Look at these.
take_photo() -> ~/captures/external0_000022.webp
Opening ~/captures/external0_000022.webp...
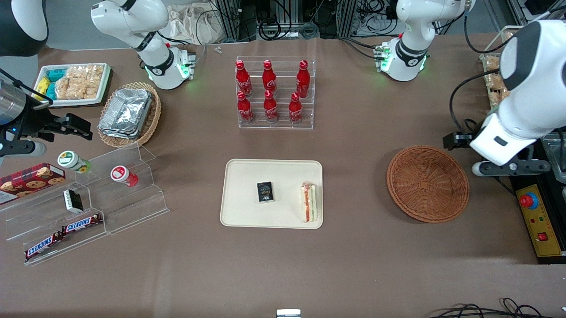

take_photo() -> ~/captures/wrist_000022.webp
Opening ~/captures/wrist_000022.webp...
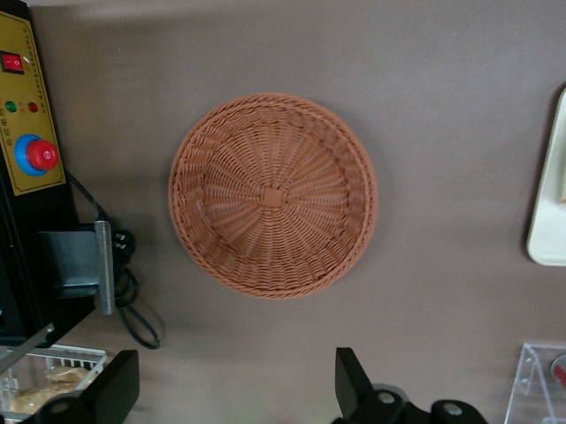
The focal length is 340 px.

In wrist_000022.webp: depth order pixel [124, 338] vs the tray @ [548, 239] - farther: pixel [124, 338]
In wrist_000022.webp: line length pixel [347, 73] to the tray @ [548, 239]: 0.382 meters
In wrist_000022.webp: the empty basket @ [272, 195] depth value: 0.513 meters
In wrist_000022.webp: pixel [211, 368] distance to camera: 0.630 meters
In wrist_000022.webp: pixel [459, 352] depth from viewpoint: 0.571 meters
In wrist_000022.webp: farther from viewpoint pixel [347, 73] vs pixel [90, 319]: pixel [90, 319]
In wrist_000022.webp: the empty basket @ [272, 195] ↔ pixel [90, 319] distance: 0.423 meters
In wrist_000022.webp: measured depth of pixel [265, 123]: 0.484 meters
